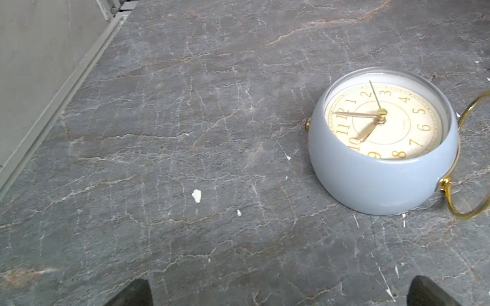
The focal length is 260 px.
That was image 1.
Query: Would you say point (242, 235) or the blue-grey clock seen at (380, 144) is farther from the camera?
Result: In terms of distance to the camera, between point (242, 235) and the blue-grey clock seen at (380, 144) the larger belongs to point (242, 235).
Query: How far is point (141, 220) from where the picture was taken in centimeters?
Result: The distance from the camera to point (141, 220) is 19.1 cm.
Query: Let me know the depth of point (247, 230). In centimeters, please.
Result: Point (247, 230) appears at a camera distance of 17.2 cm.
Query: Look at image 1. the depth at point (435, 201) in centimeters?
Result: Looking through the camera, point (435, 201) is about 15.8 cm away.
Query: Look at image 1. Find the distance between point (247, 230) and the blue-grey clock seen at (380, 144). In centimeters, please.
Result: The segment joining point (247, 230) and the blue-grey clock seen at (380, 144) has a length of 9.7 cm.
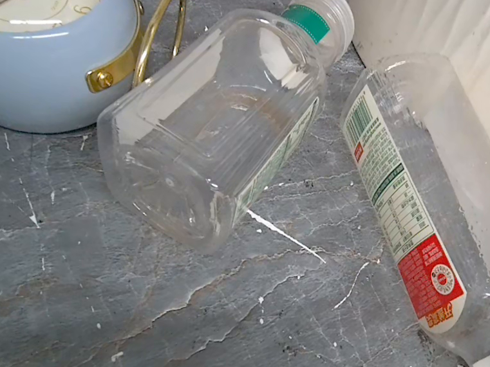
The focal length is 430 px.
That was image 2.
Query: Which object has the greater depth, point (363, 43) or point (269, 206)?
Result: Comparing how far point (363, 43) and point (269, 206) are from the camera, the farther is point (363, 43).
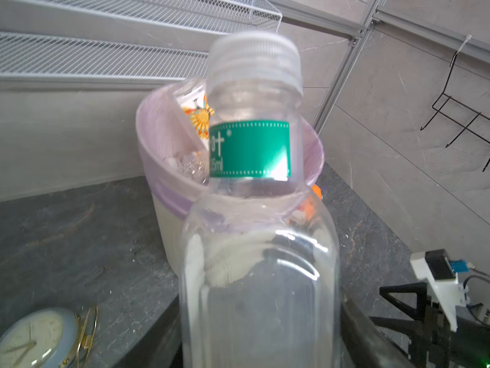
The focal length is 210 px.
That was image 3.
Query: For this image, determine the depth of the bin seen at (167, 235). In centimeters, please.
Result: The range from the camera to the bin seen at (167, 235) is 32.8 cm.
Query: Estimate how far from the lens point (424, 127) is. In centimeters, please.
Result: Seen from the camera, point (424, 127) lies at a depth of 55.0 cm.
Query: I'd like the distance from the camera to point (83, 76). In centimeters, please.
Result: Point (83, 76) lies at roughly 31.2 cm from the camera.
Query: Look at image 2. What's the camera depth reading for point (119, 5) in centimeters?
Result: As far as I can tell, point (119, 5) is 22.4 cm from the camera.
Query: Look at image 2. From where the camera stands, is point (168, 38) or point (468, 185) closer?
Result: Comparing point (168, 38) and point (468, 185), the smaller distance from the camera belongs to point (468, 185).
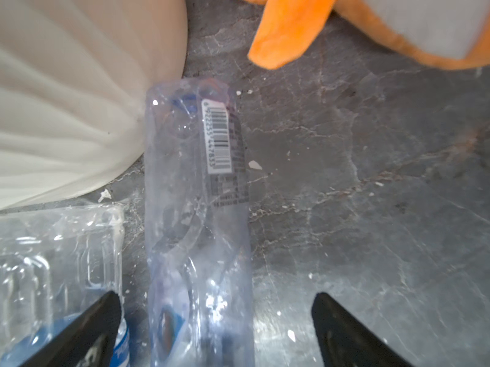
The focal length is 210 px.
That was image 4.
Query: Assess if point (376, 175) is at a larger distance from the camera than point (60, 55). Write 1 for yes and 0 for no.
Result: 1
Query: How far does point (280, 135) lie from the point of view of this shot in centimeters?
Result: The scene depth at point (280, 135) is 13.8 cm.
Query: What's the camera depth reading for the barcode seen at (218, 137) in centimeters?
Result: The estimated depth of the barcode seen at (218, 137) from the camera is 8.9 cm.
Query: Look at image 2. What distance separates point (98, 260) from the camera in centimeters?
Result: The range from the camera to point (98, 260) is 21.2 cm.
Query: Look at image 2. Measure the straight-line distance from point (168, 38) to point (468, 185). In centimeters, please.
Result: The segment joining point (168, 38) and point (468, 185) has a length of 19.5 cm.
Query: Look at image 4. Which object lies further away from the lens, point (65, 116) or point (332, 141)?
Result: Comparing how far point (65, 116) and point (332, 141) are from the camera, the farther is point (332, 141).
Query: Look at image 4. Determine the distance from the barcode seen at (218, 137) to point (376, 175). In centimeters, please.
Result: The Euclidean distance from the barcode seen at (218, 137) to point (376, 175) measures 10.4 cm.
